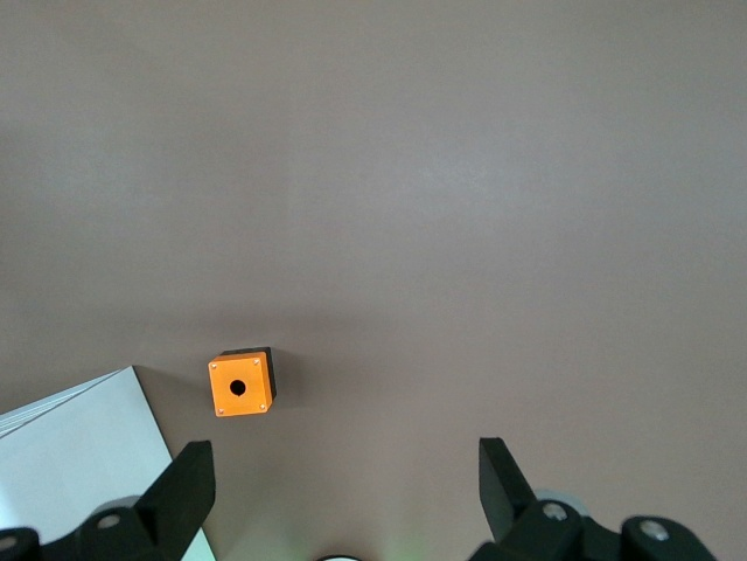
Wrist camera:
Estimate the orange box located at 242,374's real width, not how big it looks in the image. In meters, please.
=> 0.08 meters.
